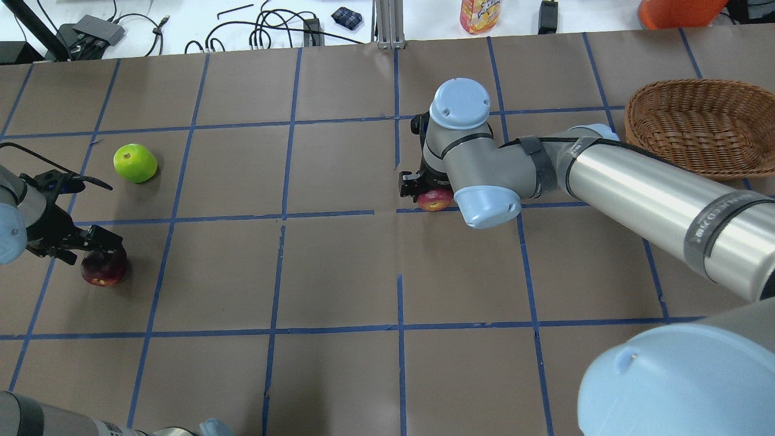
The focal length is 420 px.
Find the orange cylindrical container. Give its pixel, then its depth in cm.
(653, 14), 110.5 cm
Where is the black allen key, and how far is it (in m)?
(245, 6), 1.285 m
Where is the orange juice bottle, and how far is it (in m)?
(476, 16), 1.163 m
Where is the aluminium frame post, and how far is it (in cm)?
(390, 13), 97.6 cm
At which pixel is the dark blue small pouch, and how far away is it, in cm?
(350, 19), 120.6 cm
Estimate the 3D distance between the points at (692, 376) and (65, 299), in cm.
102.6
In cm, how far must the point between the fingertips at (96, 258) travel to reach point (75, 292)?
9.6
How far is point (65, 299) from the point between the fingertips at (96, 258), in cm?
11.5
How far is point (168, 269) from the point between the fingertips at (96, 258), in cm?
12.9
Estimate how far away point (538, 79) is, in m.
1.001
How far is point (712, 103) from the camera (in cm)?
91.9
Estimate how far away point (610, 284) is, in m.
0.799
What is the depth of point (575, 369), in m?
0.742
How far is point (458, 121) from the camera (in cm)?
54.2
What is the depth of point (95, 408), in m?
0.758
